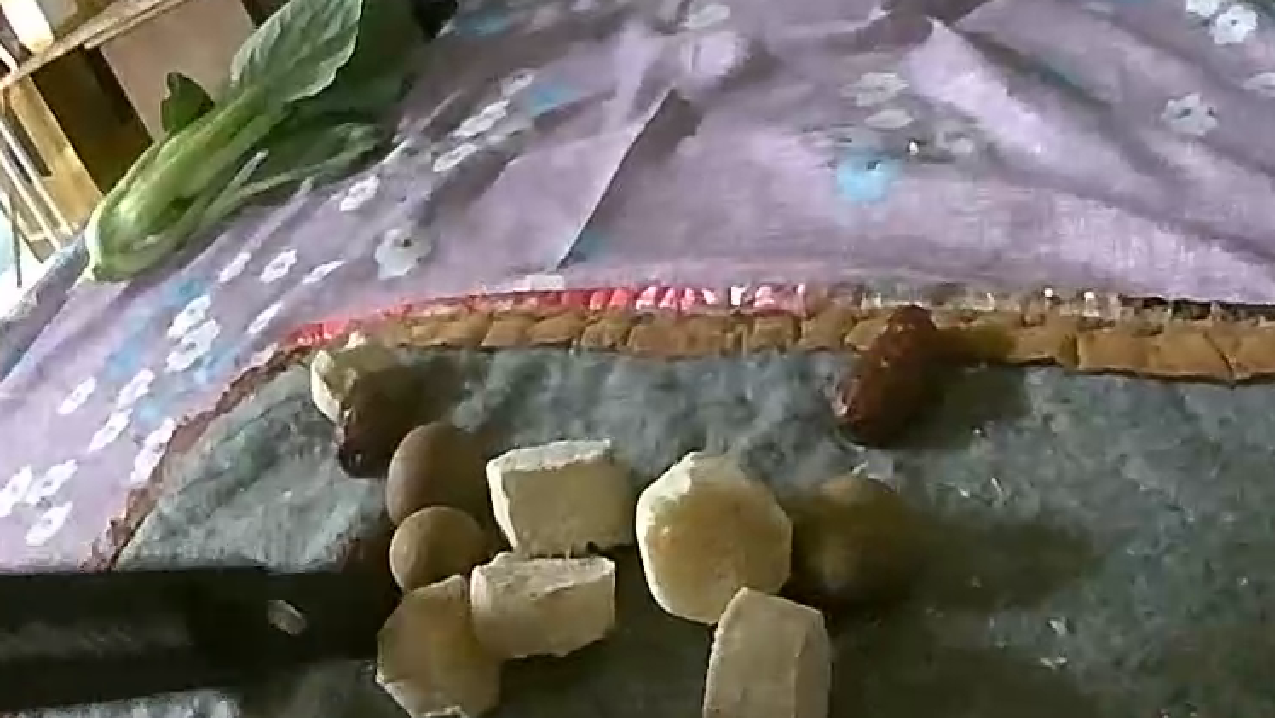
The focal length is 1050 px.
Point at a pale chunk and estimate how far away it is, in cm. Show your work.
Pixel: (769, 683)
Edges: (704, 679), (830, 693)
Size in the image = sqrt((830 - 704)^2 + (693 - 679)^2) = 127 px
Actual size ≈ 2.0 cm
Depth = focal length * actual size / size in the image = 1050 * 2.0 / 127 = 16.5 cm
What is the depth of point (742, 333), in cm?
24.9
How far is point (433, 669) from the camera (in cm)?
18.9
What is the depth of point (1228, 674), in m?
0.16
